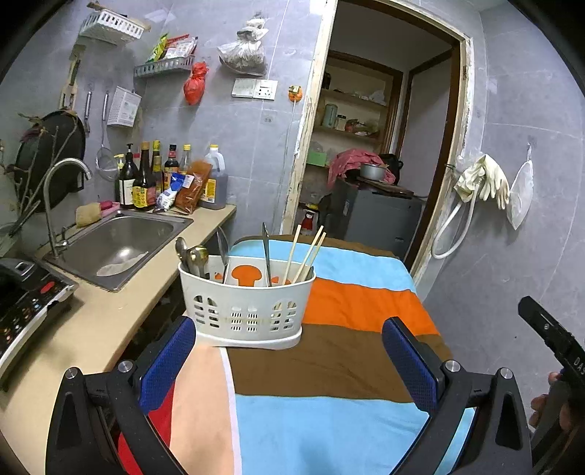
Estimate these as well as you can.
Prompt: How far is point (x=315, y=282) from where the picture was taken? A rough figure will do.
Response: 51 cm

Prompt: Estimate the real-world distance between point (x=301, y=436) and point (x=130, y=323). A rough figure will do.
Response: 32 cm

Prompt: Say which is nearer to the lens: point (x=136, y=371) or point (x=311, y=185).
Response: Point (x=136, y=371)

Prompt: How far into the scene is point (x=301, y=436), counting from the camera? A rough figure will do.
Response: 20 cm

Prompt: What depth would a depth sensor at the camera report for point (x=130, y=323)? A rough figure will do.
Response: 30 cm

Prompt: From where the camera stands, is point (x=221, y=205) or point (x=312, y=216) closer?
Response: Point (x=221, y=205)

